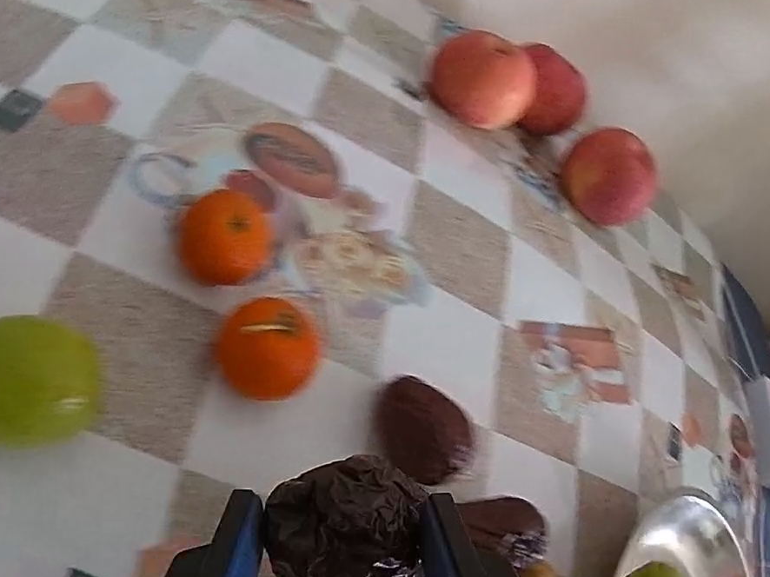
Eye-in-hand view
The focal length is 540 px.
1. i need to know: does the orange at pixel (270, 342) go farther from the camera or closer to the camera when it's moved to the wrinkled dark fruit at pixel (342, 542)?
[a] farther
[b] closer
[b]
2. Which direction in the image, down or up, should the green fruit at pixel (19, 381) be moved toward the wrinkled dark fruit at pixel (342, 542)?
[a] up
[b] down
[b]
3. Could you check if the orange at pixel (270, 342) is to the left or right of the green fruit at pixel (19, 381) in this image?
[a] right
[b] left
[a]
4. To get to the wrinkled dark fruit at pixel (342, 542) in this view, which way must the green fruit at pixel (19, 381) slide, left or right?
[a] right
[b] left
[a]
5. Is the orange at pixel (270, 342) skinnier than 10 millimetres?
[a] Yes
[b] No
[b]
